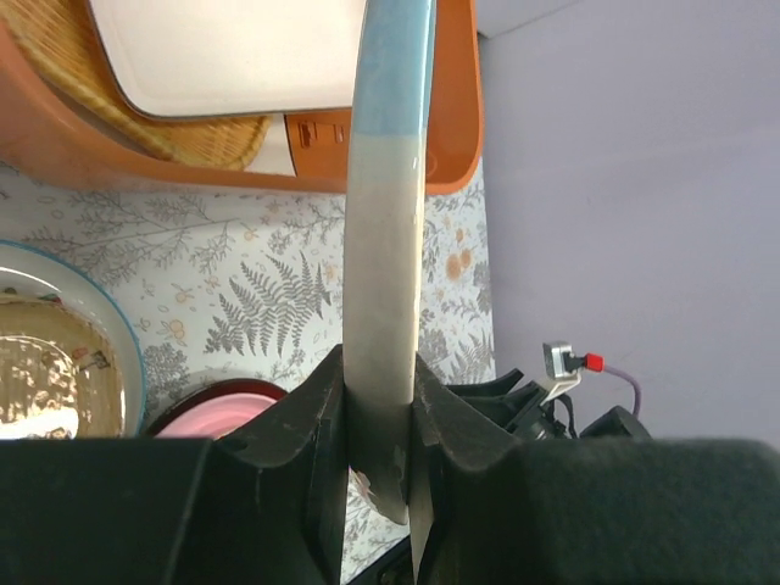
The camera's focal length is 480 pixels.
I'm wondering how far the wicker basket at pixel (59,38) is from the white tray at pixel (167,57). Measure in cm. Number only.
6.0
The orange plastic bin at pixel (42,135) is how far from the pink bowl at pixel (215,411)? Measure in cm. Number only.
23.6
